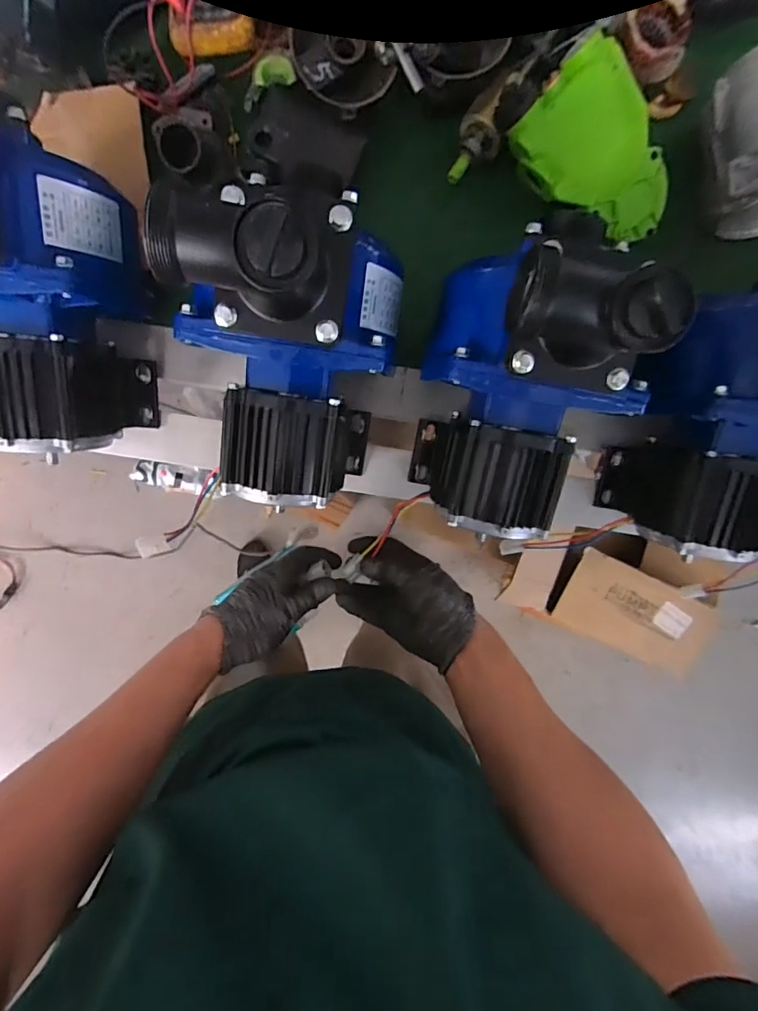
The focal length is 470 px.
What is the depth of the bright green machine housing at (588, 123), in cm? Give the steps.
Edges: (516, 121), (656, 228)
Actual size ~ 20.5 cm
Apparent size = sqrt((656 - 516)**2 + (228 - 121)**2) = 176 px
Depth = focal length * actual size / apparent size = 470 * 20.5 / 176 = 54.7 cm
